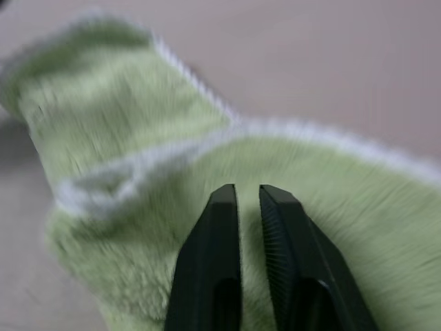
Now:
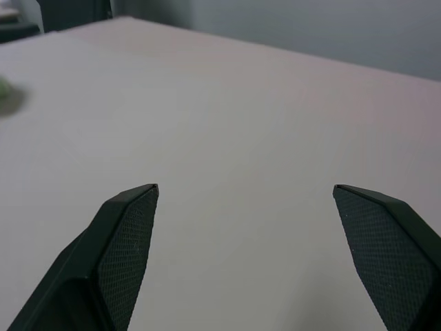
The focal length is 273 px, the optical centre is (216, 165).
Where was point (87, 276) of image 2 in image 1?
on the gripper
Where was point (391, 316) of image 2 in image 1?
on the gripper
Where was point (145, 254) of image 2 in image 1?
on the gripper
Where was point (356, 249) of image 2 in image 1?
on the gripper
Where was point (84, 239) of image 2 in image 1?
on the gripper
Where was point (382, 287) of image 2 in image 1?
on the gripper
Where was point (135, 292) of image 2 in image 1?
on the gripper
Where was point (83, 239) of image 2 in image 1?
on the gripper
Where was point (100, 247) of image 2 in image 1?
on the gripper
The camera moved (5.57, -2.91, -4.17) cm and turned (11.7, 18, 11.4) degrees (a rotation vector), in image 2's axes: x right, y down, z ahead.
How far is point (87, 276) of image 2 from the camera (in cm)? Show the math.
Match in image 1: it moves with the camera, so can't triangulate
Estimated depth: about 5.5 cm
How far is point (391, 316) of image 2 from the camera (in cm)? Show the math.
Match in image 1: it moves with the camera, so can't triangulate
Estimated depth: about 6.9 cm
